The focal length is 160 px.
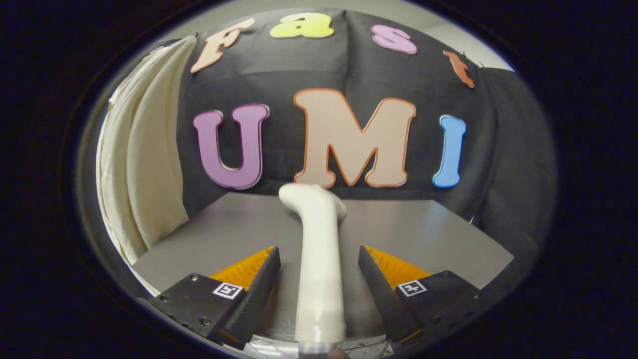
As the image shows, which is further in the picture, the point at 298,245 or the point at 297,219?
the point at 297,219

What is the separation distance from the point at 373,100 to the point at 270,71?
1.053 ft

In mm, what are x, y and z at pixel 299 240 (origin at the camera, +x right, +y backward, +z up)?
(-30, -199, -81)

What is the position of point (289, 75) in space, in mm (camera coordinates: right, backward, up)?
(-95, -355, 364)

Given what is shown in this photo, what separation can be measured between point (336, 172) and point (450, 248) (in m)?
0.375

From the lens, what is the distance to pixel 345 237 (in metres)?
0.209

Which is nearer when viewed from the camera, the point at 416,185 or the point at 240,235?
the point at 240,235

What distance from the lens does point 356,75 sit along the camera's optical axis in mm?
365

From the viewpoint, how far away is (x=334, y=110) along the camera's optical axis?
40.2 centimetres

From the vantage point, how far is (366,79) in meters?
0.371

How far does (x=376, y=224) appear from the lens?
0.792 feet

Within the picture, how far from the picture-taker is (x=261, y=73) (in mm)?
343

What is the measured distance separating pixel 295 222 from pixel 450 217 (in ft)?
0.983

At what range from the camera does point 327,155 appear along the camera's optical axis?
450 mm

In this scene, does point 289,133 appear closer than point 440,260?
No

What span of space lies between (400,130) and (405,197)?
0.262 m

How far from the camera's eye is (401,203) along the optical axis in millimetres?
333

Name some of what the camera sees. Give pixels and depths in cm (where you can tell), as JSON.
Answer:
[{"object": "cream cloth", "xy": [150, 165]}, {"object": "grey table", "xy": [423, 234], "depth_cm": 19.9}, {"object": "white steamer", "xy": [319, 264]}]
